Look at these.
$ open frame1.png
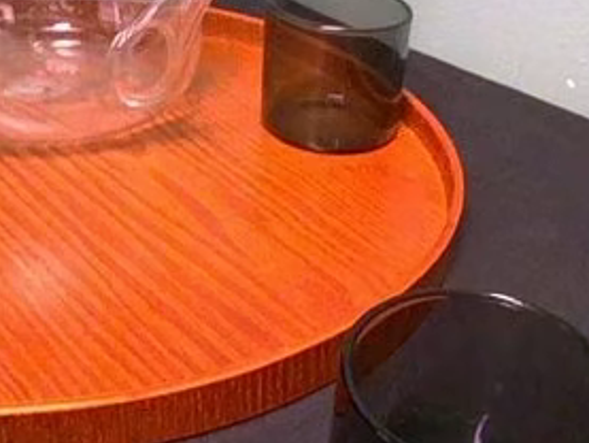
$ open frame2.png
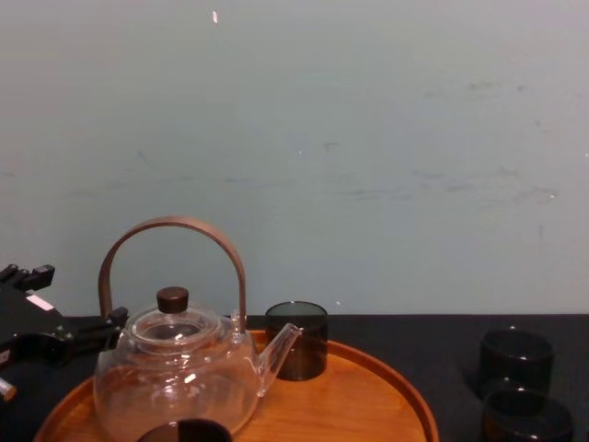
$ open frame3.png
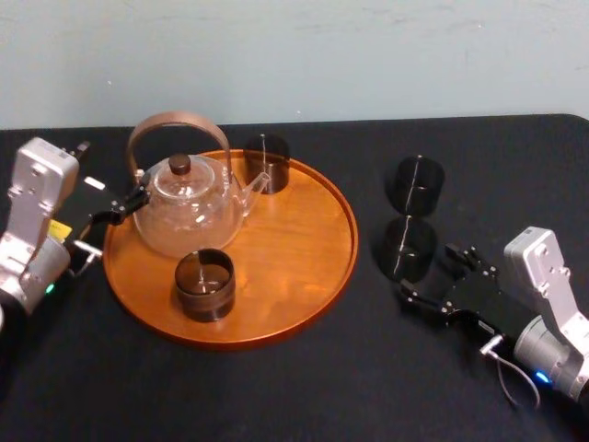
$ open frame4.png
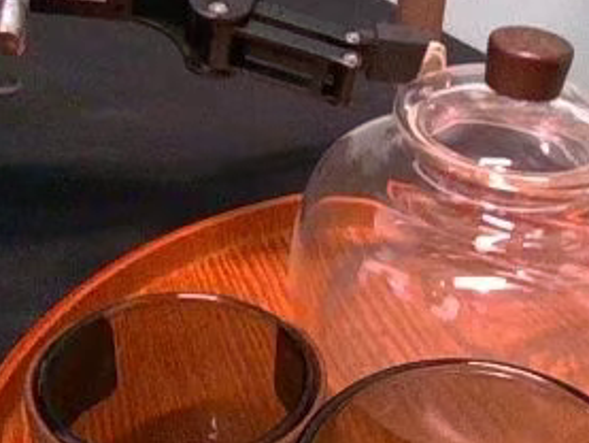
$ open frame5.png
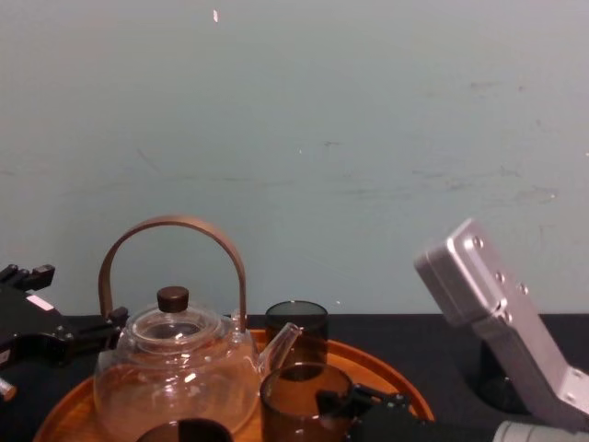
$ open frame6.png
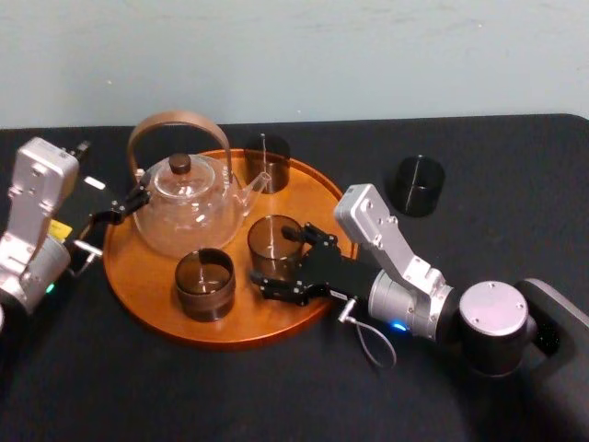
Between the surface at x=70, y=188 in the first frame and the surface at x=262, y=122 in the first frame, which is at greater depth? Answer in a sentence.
Measured from the camera, the farther of the surface at x=70, y=188 in the first frame and the surface at x=262, y=122 in the first frame is the surface at x=262, y=122 in the first frame.
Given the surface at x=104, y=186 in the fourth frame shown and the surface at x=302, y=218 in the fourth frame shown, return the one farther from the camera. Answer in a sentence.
Given the surface at x=104, y=186 in the fourth frame shown and the surface at x=302, y=218 in the fourth frame shown, the farther one from the lens is the surface at x=104, y=186 in the fourth frame shown.
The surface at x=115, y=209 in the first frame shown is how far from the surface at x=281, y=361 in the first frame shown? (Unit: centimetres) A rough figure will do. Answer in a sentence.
Measured point to point, the surface at x=281, y=361 in the first frame shown and the surface at x=115, y=209 in the first frame shown are 12 centimeters apart.
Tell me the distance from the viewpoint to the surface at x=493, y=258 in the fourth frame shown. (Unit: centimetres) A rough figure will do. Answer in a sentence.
From the lens, the surface at x=493, y=258 in the fourth frame shown is about 23 centimeters away.
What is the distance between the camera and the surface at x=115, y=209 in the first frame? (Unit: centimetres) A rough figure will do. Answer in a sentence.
The surface at x=115, y=209 in the first frame appears at a camera distance of 34 centimeters.
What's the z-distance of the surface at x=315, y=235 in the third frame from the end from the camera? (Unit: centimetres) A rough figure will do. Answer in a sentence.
Looking through the camera, the surface at x=315, y=235 in the third frame from the end is about 27 centimeters away.
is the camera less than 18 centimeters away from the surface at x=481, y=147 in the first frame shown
no
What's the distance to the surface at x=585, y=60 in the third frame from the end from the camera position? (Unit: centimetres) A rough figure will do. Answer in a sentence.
Judging by eye, the surface at x=585, y=60 in the third frame from the end is 55 centimeters from the camera.
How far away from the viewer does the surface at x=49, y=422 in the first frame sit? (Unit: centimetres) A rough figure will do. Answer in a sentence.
The surface at x=49, y=422 in the first frame lies at roughly 22 centimeters from the camera.
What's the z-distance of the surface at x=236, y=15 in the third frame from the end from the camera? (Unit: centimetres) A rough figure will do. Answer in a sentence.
In camera coordinates, the surface at x=236, y=15 in the third frame from the end has a depth of 27 centimeters.
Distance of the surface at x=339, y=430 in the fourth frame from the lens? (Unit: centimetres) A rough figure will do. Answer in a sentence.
The estimated depth of the surface at x=339, y=430 in the fourth frame from the camera is 17 centimeters.
